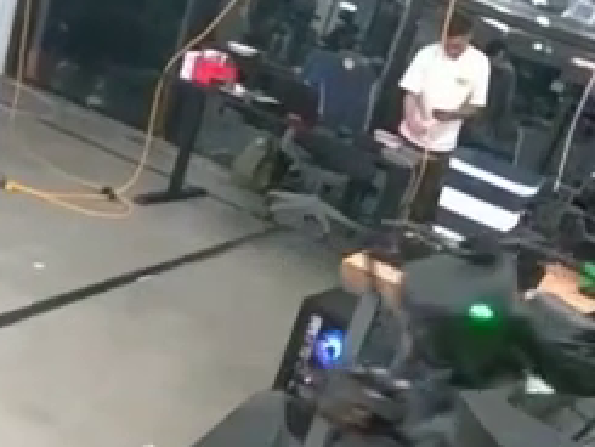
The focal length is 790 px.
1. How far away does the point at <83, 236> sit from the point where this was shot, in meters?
3.83 metres
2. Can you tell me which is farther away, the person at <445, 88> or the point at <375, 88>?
the point at <375, 88>
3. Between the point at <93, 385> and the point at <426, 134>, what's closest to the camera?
the point at <93, 385>
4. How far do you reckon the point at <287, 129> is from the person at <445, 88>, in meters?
1.08 metres
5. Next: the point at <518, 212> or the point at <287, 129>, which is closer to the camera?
the point at <518, 212>
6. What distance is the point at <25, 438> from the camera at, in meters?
2.25 metres
